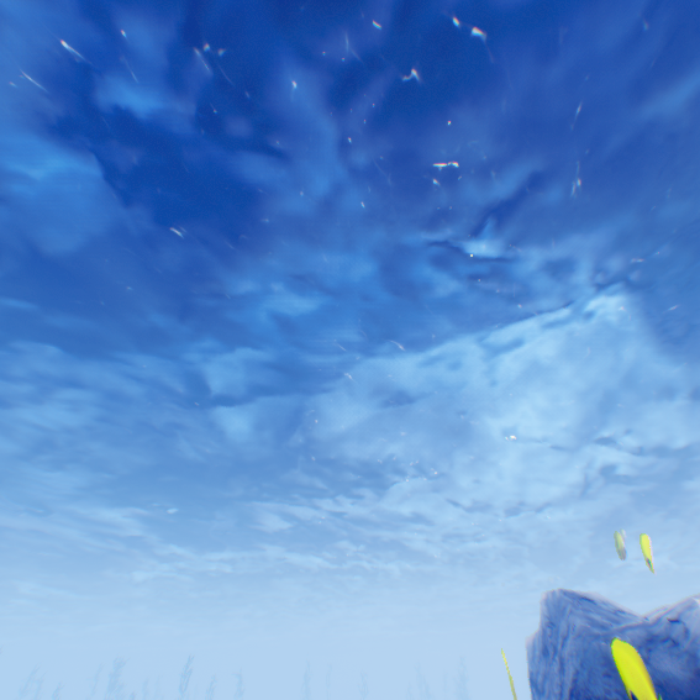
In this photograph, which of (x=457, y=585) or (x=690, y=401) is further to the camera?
(x=457, y=585)

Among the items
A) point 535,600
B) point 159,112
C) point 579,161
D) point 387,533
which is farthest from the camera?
point 535,600

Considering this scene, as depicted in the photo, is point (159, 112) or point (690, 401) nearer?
point (159, 112)

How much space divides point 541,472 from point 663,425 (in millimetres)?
4820

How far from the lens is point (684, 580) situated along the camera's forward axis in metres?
33.0

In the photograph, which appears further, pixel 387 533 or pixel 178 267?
pixel 387 533

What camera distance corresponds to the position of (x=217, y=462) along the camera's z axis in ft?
51.3

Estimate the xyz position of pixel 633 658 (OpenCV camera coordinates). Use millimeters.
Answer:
(1695, 1840, 2272)

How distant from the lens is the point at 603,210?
7752 mm

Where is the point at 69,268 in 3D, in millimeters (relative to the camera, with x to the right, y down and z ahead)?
(-6070, -1756, 8746)

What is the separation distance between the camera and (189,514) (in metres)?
19.9

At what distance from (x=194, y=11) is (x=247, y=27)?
0.71m

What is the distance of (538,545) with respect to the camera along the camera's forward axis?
2458 cm

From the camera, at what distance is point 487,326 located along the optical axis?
1011 cm

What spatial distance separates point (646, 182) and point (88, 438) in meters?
17.5

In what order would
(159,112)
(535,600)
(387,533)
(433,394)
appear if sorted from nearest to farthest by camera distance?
(159,112) → (433,394) → (387,533) → (535,600)

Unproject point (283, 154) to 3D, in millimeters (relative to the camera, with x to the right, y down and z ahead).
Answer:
(-1147, -3380, 6987)

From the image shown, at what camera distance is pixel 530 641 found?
24.7ft

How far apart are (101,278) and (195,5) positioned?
5725mm

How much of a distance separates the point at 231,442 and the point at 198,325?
602 centimetres

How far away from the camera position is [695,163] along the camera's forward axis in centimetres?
709

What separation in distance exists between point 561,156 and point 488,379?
6444 mm

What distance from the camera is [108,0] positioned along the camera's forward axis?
18.1ft
